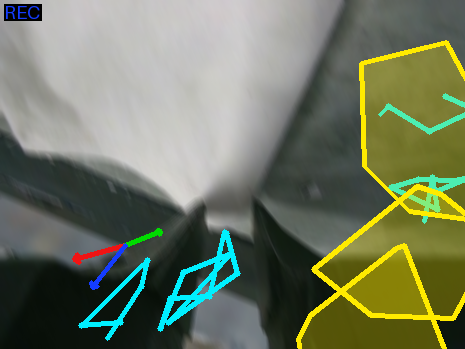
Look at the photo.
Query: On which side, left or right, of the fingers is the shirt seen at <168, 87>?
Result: Left!
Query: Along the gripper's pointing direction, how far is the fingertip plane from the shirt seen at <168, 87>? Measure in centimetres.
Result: The shirt seen at <168, 87>: 1.9 centimeters.
